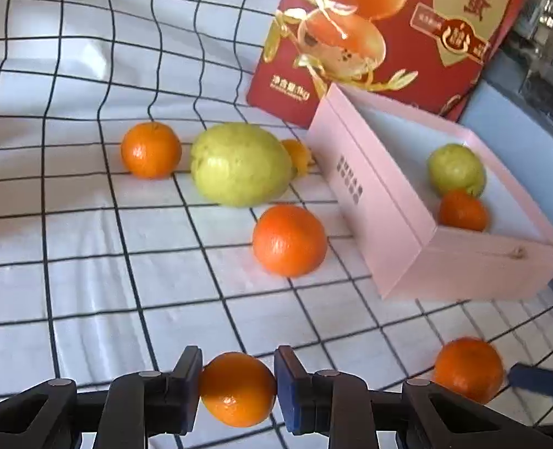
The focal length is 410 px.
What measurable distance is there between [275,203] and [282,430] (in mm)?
171

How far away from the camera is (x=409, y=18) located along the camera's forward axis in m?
0.348

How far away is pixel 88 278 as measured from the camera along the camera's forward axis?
202 millimetres

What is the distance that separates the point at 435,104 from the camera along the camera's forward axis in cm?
41.5

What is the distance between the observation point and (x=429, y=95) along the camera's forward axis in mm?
405

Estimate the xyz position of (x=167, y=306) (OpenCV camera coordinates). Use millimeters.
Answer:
(-57, 43, 208)

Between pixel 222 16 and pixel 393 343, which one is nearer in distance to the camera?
pixel 393 343

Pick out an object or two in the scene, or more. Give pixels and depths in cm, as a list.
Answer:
- checked cloth (80,278): 20.0 cm
- green fruit (456,168): 38.8 cm
- small orange (464,211): 34.8 cm
- small mandarin (237,389): 12.6 cm
- pink box (410,245): 25.0 cm

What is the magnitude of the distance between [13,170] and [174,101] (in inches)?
6.49

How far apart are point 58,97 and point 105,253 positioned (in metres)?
0.154

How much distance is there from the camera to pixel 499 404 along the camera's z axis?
0.768ft

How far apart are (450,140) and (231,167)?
29.7 centimetres

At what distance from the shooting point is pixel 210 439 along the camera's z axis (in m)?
0.162

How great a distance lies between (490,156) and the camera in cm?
40.8

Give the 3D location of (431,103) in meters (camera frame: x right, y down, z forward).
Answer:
(0.169, -0.132, 0.411)

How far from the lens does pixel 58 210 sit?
22.9cm

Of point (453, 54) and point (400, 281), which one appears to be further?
point (453, 54)

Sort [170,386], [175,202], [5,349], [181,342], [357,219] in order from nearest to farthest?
[170,386] → [5,349] → [181,342] → [175,202] → [357,219]
